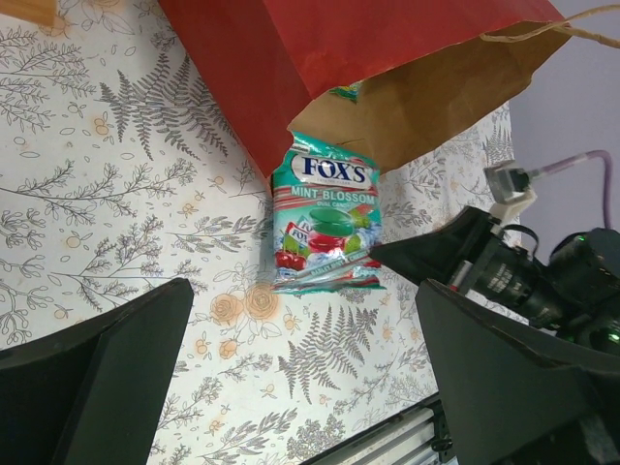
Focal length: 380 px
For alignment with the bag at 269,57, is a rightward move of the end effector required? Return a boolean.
False

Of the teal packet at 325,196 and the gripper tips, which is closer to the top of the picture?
The teal packet at 325,196 is nearer the top of the picture than the gripper tips.

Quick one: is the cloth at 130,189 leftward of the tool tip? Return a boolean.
True

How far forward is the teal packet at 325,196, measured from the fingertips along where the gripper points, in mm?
206 mm in the pointing direction.

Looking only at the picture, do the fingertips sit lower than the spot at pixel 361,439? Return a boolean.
False.

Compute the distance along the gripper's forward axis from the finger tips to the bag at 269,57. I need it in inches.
About 5.8 in.

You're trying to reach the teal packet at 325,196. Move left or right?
Right, judging by the image.

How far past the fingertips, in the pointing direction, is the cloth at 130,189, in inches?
Roughly 6.0 in ahead of the tips.

